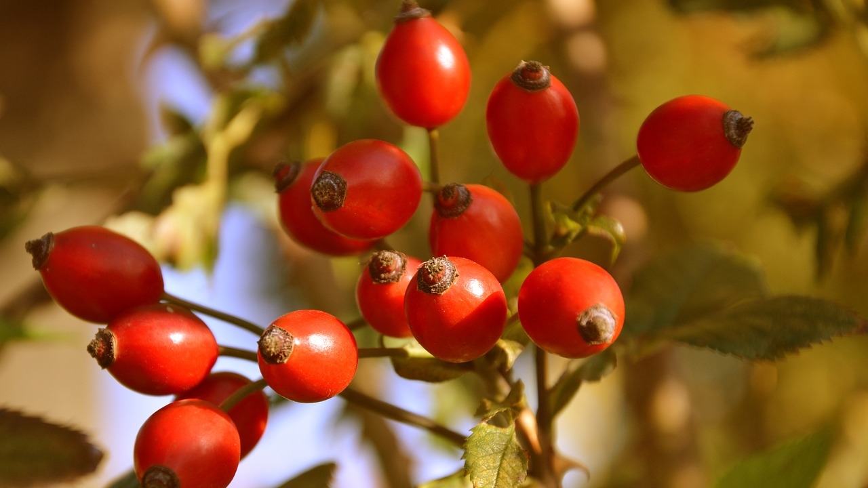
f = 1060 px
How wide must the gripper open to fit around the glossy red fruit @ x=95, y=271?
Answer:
1.2 cm
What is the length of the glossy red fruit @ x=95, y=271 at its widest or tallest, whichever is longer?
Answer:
1.8 cm
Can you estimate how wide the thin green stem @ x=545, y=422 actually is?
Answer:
0.2 cm
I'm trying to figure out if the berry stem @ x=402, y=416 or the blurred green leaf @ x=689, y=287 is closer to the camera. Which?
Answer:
the berry stem
